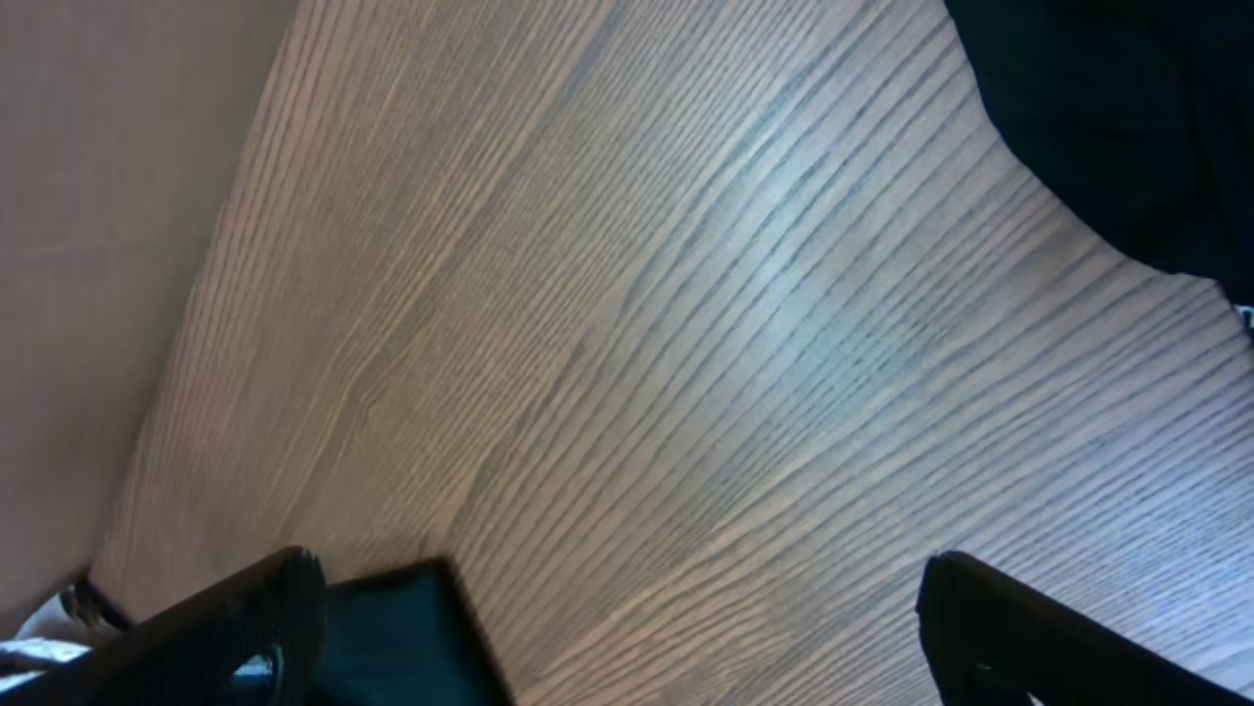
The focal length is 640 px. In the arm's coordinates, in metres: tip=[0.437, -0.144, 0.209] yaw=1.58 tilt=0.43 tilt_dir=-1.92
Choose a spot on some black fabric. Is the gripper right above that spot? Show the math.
Black fabric: at (1117, 77)
Where the gripper would land: (811, 306)
Error right in the picture ≈ 0.096 m
Error up in the picture ≈ 0.090 m
Picture right, in the arm's axes = (cos(yaw), sin(yaw)) = (cos(1.58), sin(1.58)) = (-0.009, 1.000)
Picture up, in the arm's axes = (-sin(yaw), cos(yaw)) = (-1.000, -0.009)
Move = error right * picture right + error up * picture up = 0.096 * (-0.009, 1.000) + 0.090 * (-1.000, -0.009) = (-0.091, 0.095) m
Target = tip + move = (0.437, -0.144) + (-0.091, 0.095) = (0.346, -0.049) m
Length of the move = sqrt((-0.091)^2 + 0.095^2) = 0.132 m
Lined up (within 0.02 m)? 0.132 >= 0.02, so no
